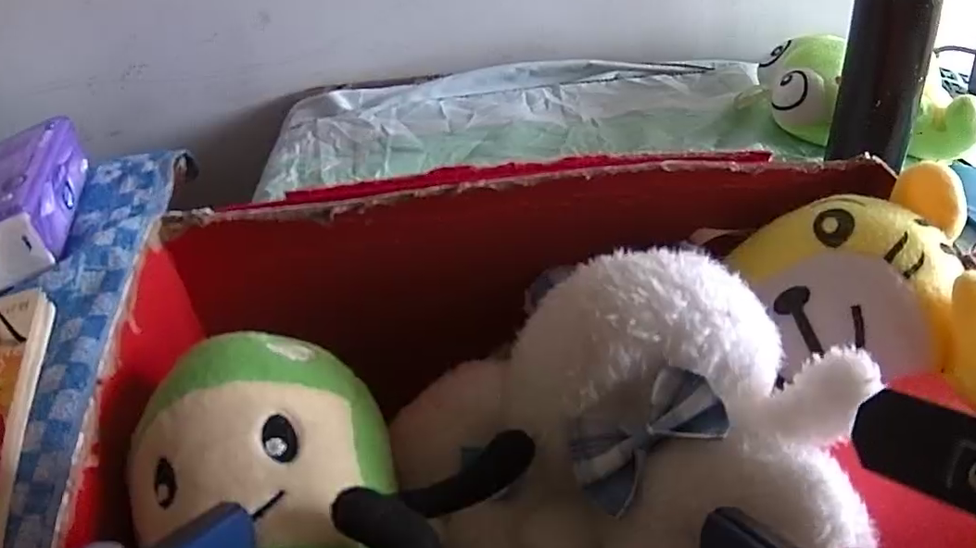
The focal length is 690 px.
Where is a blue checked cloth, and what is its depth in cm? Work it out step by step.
Position in the image: (610, 454)
Edges: (577, 483), (708, 384)
Span in pixels = sqrt((708 - 577)^2 + (483 - 384)^2) = 164 px
True span: about 4.0 cm
Depth = focal length * true span / span in pixels = 690 * 4.0 / 164 = 16.8 cm
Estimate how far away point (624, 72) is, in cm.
57.7
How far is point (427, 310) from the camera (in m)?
0.275
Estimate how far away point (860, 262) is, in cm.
19.8
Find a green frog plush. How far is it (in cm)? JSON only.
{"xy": [800, 73], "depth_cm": 46.0}
